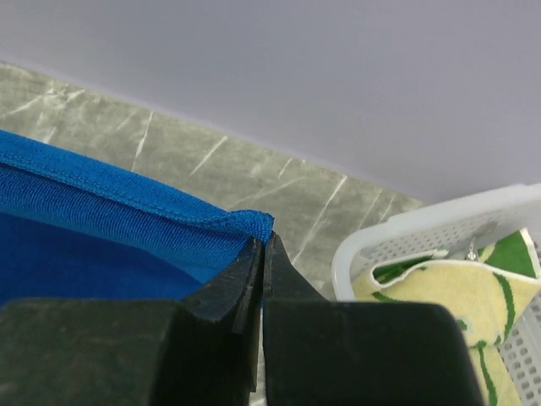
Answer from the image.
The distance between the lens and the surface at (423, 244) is 31.9 centimetres.
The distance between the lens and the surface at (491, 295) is 32.3 centimetres.
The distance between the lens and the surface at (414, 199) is 40.1 centimetres.
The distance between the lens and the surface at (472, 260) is 34.6 centimetres.
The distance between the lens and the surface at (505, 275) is 33.5 centimetres.
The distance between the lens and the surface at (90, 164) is 17.1 centimetres.
